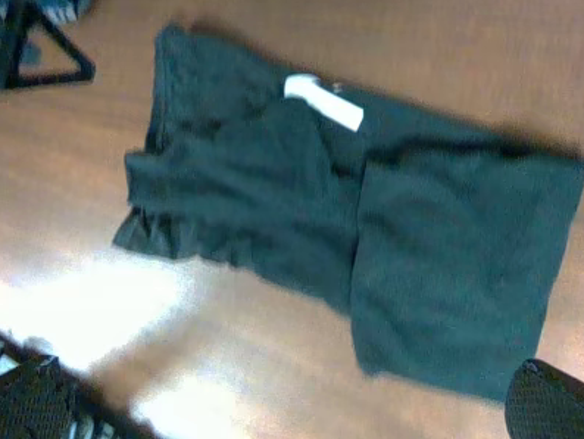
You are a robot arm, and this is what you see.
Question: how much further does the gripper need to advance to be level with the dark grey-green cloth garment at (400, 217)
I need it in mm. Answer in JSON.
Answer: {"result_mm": 263}

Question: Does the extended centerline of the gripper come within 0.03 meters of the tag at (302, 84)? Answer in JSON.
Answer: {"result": true}

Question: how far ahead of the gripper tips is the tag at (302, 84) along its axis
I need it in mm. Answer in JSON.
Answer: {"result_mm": 371}

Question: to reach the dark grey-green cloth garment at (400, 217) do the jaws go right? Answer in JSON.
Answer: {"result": true}

